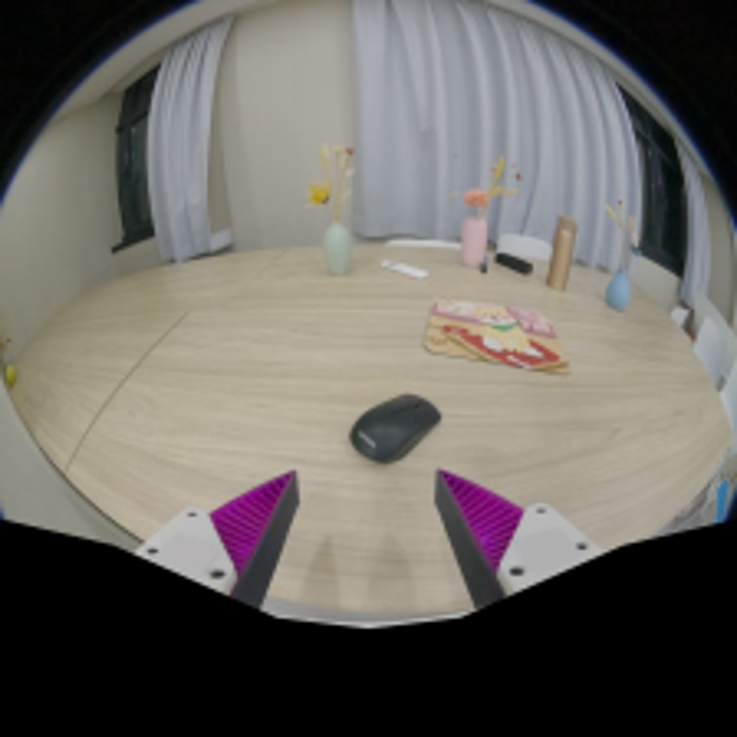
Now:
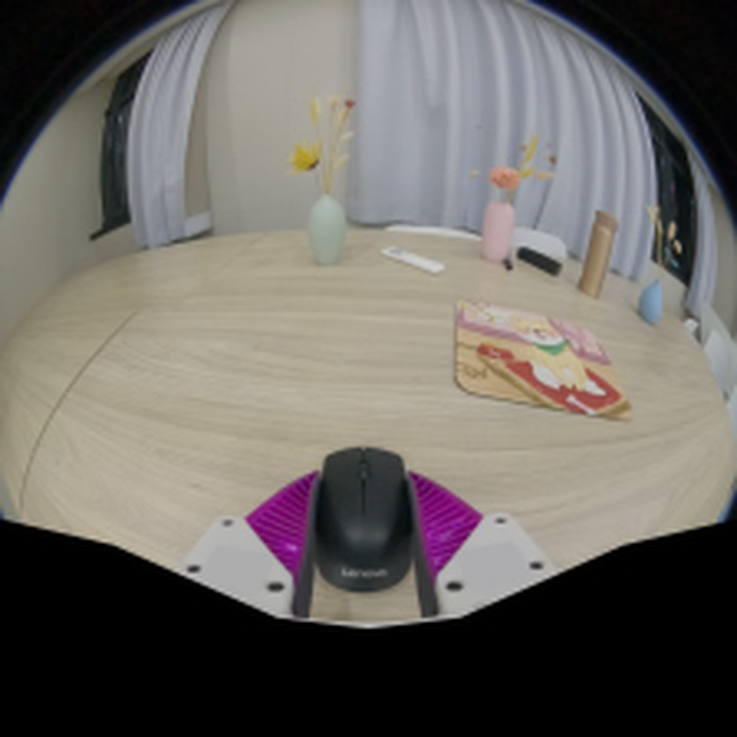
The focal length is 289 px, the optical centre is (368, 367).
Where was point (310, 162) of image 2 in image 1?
[323, 198]
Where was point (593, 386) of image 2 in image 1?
[533, 351]
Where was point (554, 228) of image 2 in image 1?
[540, 232]
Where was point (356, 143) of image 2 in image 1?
[359, 166]
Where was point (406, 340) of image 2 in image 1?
[394, 324]
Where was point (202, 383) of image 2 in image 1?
[258, 352]
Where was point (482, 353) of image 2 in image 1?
[445, 330]
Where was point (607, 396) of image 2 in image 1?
[544, 357]
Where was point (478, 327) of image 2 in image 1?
[446, 314]
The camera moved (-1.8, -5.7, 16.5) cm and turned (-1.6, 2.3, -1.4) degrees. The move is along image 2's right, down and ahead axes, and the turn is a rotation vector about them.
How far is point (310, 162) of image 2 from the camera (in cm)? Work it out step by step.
Match in image 1: (323, 198)
Lens distortion: too large to triangulate
Depth ≈ 39.0 cm
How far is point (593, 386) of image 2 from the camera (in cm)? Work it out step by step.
Match in image 1: (533, 351)
Lens distortion: too large to triangulate
Depth ≈ 27.5 cm
